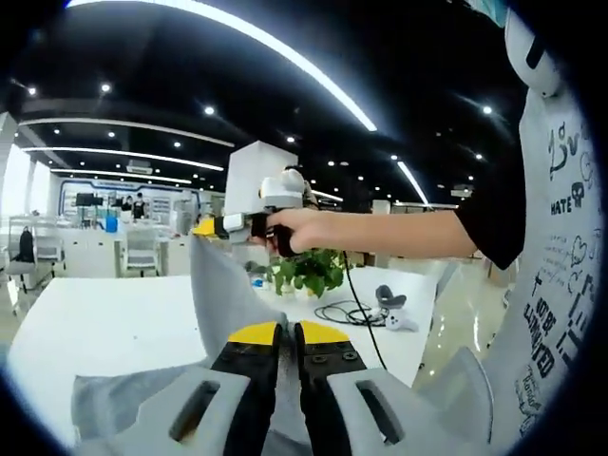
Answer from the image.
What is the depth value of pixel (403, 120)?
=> 2.70 m
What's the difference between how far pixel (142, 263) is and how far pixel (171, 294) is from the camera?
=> 1.30 m
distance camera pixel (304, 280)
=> 0.83 m
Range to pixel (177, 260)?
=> 2.44 m
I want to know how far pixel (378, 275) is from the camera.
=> 1.50 m
